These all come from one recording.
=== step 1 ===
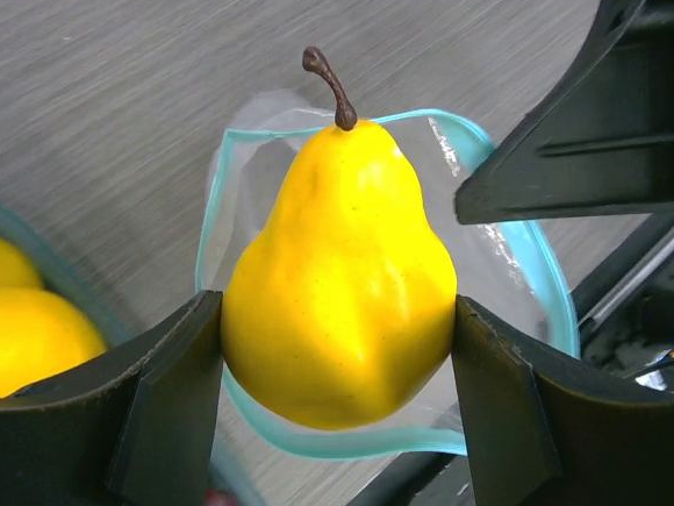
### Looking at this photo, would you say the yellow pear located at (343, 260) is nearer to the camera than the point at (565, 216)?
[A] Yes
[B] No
[A] Yes

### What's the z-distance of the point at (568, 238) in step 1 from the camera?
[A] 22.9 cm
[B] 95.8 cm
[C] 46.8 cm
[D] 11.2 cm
[C] 46.8 cm

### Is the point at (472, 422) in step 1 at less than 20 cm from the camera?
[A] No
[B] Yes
[B] Yes

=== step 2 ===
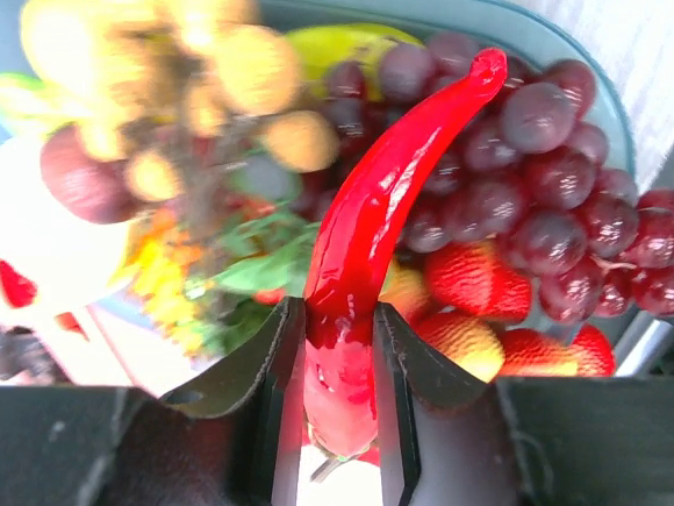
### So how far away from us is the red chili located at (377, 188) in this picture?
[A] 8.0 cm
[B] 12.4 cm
[B] 12.4 cm

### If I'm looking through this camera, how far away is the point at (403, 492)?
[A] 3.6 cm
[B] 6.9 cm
[B] 6.9 cm

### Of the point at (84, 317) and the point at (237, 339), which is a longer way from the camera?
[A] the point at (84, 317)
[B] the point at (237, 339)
[A] the point at (84, 317)

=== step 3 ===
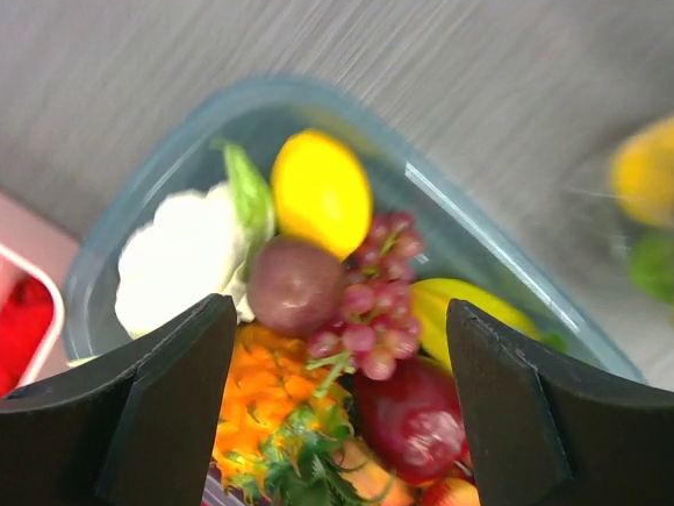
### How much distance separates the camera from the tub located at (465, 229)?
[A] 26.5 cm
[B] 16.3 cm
[A] 26.5 cm

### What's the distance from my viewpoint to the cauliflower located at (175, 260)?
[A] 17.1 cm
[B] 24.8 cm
[B] 24.8 cm

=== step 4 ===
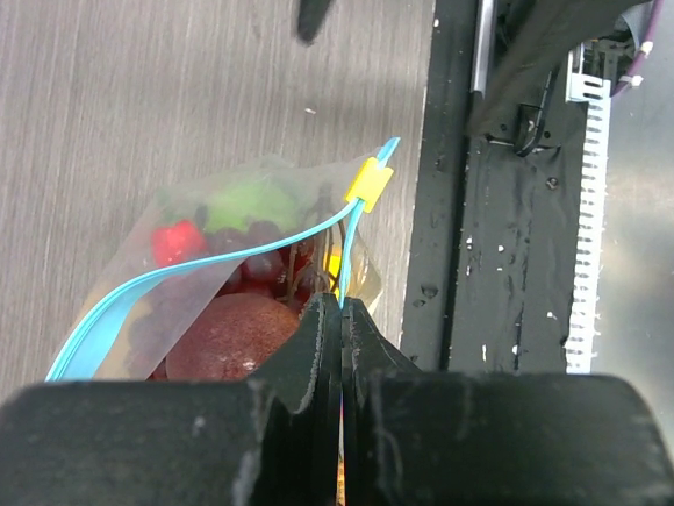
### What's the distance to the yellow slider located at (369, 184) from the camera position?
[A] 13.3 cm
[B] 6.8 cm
[A] 13.3 cm

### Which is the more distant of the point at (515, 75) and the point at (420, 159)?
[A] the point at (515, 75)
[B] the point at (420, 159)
[B] the point at (420, 159)

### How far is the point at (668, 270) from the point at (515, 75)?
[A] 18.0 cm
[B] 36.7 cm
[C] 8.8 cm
[B] 36.7 cm

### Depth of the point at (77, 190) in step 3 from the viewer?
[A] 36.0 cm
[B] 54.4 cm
[A] 36.0 cm

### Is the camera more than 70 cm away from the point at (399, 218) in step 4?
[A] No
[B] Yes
[A] No

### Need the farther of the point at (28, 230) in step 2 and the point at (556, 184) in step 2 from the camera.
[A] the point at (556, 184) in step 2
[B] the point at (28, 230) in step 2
[B] the point at (28, 230) in step 2

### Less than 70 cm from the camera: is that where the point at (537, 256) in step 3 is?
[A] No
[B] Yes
[B] Yes

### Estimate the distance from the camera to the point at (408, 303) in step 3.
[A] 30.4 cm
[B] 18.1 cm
[A] 30.4 cm

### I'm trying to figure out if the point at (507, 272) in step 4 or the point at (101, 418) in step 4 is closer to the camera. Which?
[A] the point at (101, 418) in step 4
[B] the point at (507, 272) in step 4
[A] the point at (101, 418) in step 4

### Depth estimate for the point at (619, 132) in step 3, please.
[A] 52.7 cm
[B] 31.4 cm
[B] 31.4 cm

